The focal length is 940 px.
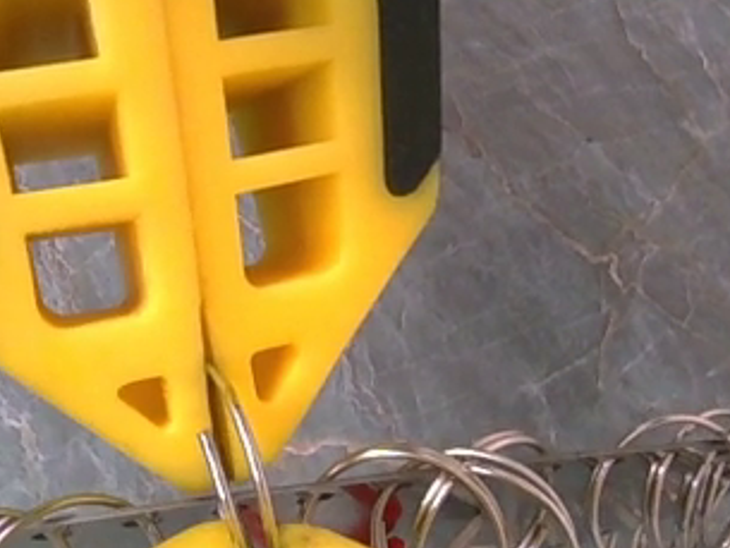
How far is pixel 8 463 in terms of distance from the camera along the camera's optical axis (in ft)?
0.846

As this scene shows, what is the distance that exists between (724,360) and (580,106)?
10.2 cm

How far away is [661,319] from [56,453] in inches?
7.37

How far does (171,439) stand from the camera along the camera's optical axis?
0.303 ft

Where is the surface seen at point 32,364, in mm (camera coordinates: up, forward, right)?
(-8, 85, -31)

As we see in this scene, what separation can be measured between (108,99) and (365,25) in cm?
2.5

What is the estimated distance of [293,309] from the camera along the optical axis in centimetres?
9.4

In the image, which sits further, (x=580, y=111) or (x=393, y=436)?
(x=580, y=111)

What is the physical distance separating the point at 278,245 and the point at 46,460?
183mm

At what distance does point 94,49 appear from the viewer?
7.9 cm

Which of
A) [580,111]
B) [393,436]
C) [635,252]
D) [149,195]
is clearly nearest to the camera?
[149,195]

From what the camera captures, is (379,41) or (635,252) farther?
(635,252)

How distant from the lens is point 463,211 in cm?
31.4

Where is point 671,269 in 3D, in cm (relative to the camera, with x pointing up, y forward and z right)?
(0.2, 31.1, 9.7)

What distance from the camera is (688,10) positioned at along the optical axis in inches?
14.56

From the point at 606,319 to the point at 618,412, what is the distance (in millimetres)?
30

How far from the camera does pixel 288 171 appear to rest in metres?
0.089

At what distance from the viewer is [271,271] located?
0.098m

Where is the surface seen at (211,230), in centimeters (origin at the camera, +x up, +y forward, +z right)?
(0.4, 8.8, -1.5)

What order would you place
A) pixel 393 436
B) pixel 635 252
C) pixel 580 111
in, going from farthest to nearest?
pixel 580 111 → pixel 635 252 → pixel 393 436

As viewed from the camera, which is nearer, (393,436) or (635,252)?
(393,436)

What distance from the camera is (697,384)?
0.292 m
